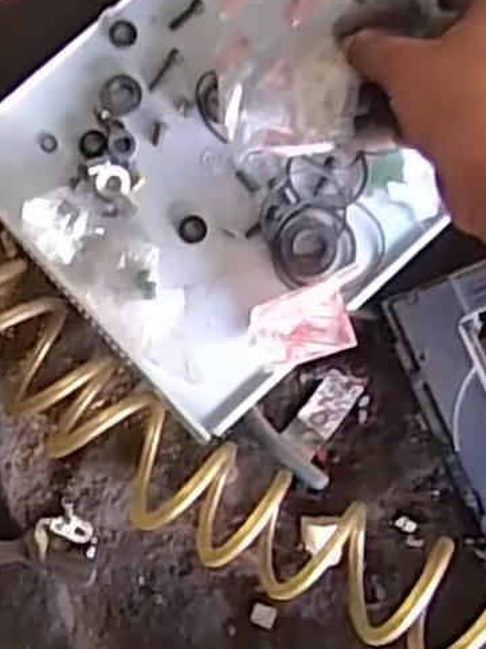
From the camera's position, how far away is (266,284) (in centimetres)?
53.8

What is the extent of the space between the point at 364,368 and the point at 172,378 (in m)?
0.142

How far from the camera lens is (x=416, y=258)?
1.812 ft

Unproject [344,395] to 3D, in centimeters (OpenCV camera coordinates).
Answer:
(6.4, 4.5, 59.0)

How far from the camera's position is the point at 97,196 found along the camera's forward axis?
1.737 feet

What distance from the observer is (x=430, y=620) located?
0.569 meters

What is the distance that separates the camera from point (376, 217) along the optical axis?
0.547 meters

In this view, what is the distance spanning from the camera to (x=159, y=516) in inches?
20.60

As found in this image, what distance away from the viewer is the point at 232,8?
483 mm

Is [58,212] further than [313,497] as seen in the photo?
No

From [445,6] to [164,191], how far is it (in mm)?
191

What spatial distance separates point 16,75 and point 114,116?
0.226 ft

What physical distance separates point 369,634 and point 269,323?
7.48 inches

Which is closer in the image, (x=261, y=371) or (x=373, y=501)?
(x=261, y=371)

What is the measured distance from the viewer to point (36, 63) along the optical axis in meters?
0.540

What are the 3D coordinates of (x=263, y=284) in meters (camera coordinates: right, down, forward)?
(0.012, -0.024, 0.539)

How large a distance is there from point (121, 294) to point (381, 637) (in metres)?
0.246

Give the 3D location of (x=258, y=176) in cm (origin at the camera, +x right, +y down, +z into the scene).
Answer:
(0.9, -9.1, 54.9)

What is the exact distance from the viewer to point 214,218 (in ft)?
1.773

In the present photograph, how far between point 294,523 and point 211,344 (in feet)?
0.447
